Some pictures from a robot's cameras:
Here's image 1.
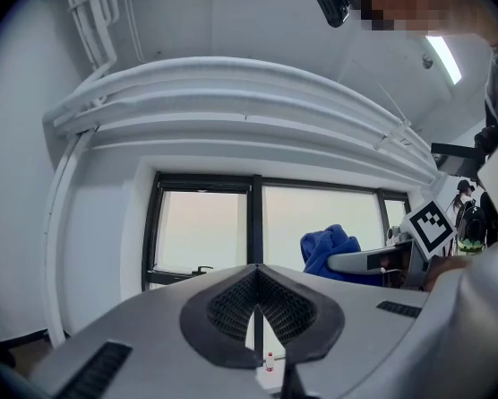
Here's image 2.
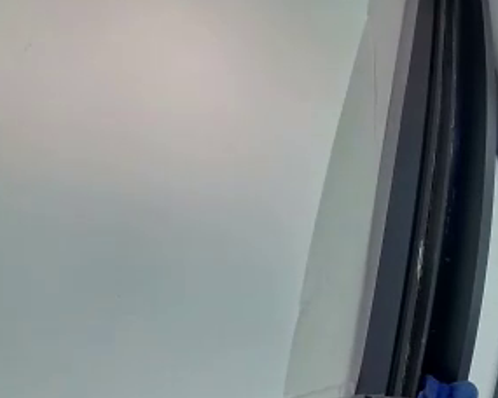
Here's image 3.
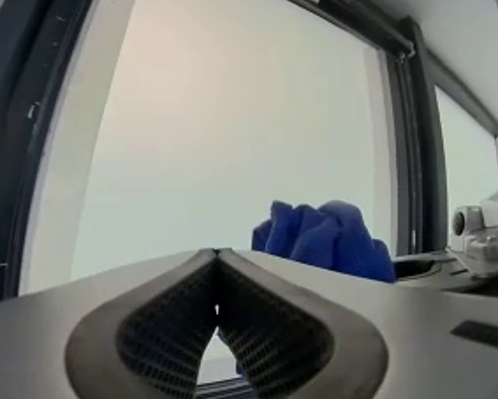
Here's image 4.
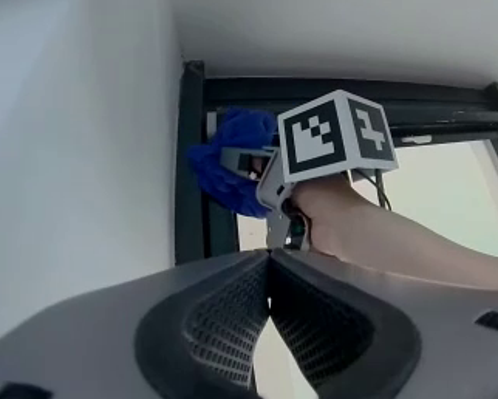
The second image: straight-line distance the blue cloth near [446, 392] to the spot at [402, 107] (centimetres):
33.8
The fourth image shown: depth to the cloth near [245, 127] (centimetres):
28.5
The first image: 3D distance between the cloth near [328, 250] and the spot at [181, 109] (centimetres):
101.8
